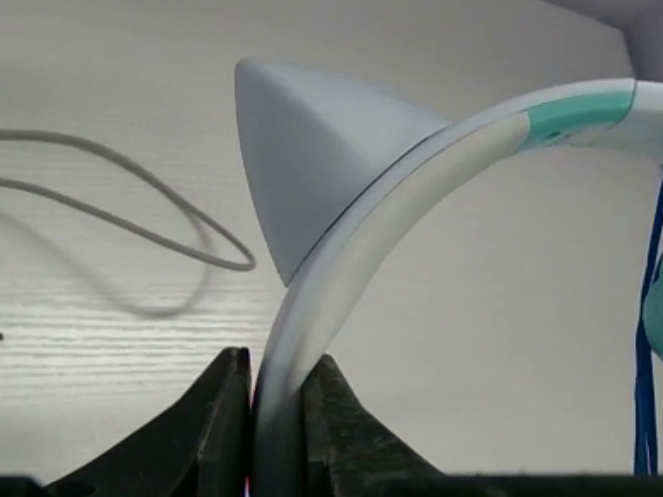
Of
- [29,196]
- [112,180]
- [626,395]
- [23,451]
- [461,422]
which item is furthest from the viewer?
[626,395]

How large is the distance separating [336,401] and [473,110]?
0.492 m

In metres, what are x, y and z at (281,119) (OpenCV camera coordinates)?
(-0.011, -0.027, 0.143)

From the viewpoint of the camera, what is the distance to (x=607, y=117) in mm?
147

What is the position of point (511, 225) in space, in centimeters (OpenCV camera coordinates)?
(14.3, -1.8, 54.5)

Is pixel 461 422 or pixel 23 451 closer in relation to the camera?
pixel 23 451

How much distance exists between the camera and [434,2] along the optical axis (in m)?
0.587

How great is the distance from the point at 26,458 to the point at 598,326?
0.452 meters

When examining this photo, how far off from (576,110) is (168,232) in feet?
0.898

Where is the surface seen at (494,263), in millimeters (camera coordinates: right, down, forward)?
(124, 12, 518)

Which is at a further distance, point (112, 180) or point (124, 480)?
point (112, 180)

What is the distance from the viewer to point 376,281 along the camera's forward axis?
0.448 metres

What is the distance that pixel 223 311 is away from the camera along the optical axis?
0.379m

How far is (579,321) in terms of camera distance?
0.553m

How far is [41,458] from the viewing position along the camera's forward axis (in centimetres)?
30.1

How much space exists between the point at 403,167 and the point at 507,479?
0.101 meters

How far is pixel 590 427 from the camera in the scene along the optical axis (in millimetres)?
518

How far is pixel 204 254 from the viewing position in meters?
0.383

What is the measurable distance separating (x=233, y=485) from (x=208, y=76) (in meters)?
0.359

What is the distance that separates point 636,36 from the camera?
0.760 metres

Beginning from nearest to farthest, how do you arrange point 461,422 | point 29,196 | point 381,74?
point 29,196 < point 461,422 < point 381,74

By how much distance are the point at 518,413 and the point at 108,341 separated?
0.296 metres

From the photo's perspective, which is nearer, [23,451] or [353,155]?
[353,155]
